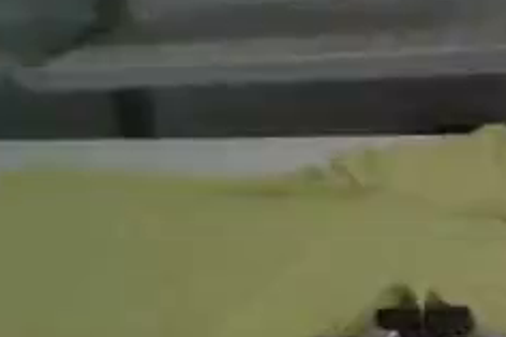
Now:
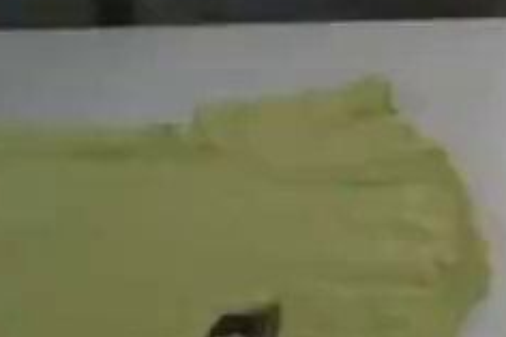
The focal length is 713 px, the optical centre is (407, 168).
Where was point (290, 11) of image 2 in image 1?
[311, 107]
